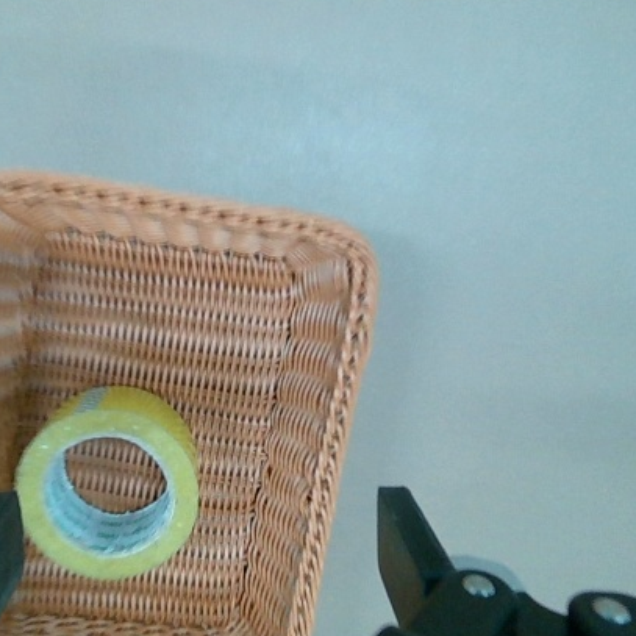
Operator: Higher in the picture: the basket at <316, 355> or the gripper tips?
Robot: The basket at <316, 355>
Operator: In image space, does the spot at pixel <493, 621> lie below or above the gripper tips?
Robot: Below
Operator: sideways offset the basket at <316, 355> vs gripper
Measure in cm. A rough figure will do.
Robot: Right 6 centimetres
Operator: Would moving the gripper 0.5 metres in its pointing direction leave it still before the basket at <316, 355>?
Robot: No
